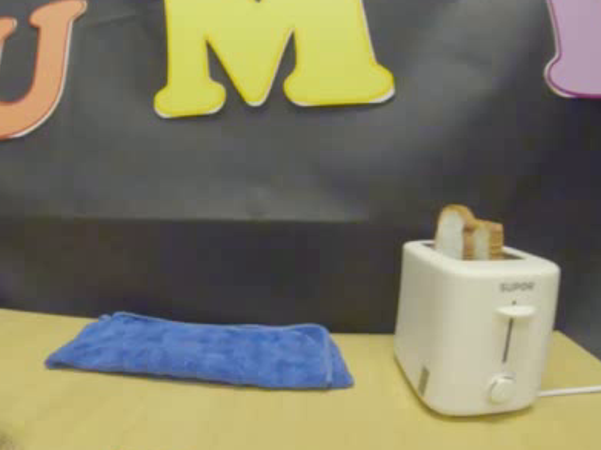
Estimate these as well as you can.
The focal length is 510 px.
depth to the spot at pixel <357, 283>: 68.1 cm
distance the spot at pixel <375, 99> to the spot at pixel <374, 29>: 11.3 cm
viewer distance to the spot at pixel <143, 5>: 71.9 cm
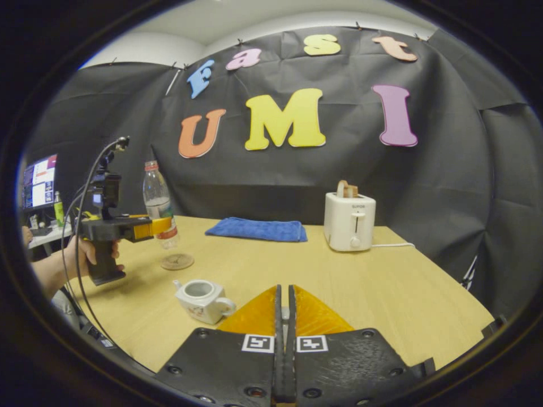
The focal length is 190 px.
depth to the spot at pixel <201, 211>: 90.0 cm
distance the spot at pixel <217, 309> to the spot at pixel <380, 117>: 76.9 cm
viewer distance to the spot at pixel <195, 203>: 90.6 cm
